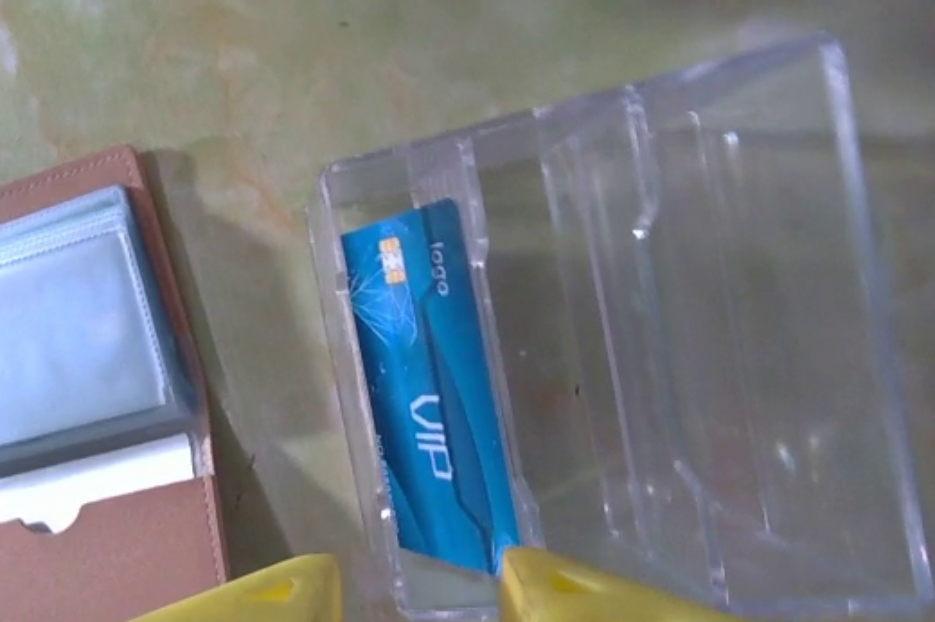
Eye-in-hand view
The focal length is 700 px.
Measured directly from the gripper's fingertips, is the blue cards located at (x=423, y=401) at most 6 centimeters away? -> No
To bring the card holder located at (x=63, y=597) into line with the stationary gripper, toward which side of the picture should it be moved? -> Right
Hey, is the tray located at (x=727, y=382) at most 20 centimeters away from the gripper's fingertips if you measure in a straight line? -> Yes
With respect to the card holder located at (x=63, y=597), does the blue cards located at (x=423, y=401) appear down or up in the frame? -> Up
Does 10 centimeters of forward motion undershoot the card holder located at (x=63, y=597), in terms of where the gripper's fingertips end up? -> No
